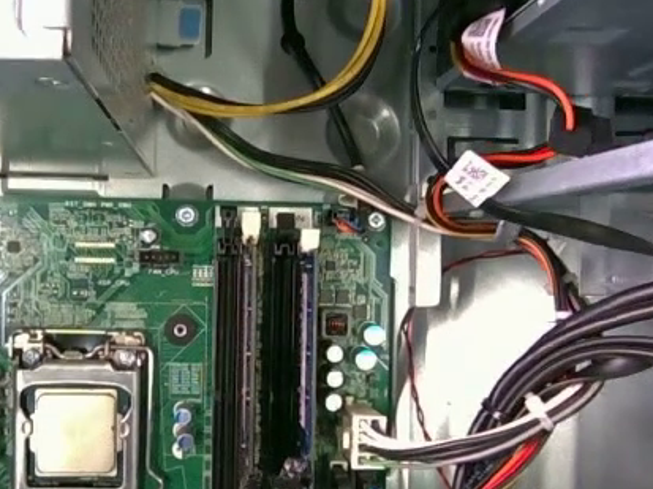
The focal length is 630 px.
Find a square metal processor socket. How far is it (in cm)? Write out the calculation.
Location: (73, 439)
Endpoints: (74, 390), (74, 477)
Apparent size = 477 - 390 = 87 px
Actual size ≈ 3.3 cm
Depth = focal length × actual size / apparent size = 630 × 3.3 / 87 = 23.9 cm
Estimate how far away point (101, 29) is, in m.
0.127
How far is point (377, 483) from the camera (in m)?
0.232
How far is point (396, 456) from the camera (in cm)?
20.6
